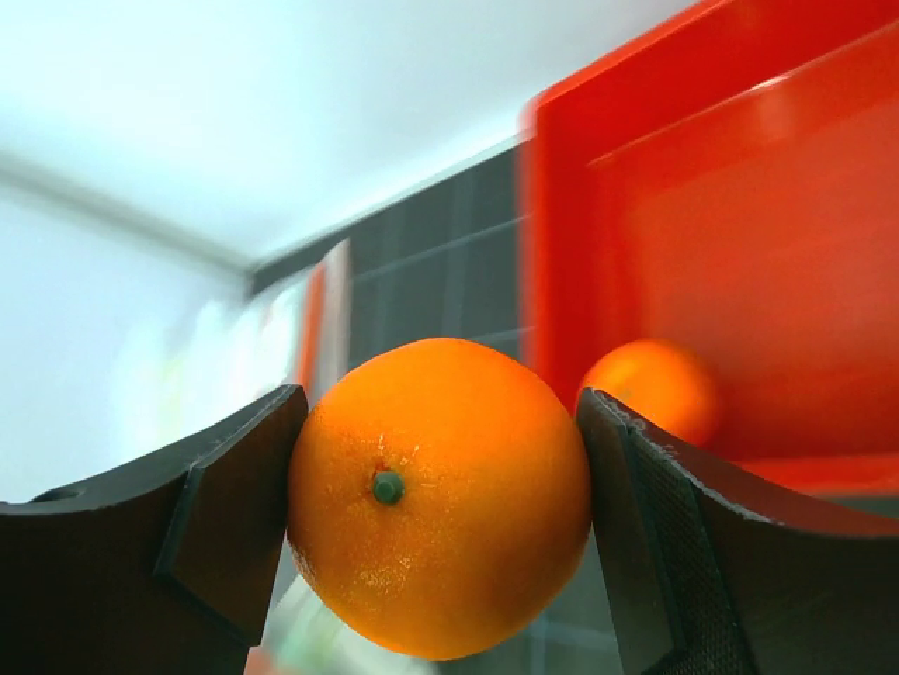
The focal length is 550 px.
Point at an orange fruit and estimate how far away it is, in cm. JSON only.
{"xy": [438, 516], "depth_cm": 10.1}
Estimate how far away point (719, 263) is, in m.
0.35
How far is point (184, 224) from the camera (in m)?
0.78
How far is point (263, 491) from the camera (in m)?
0.11
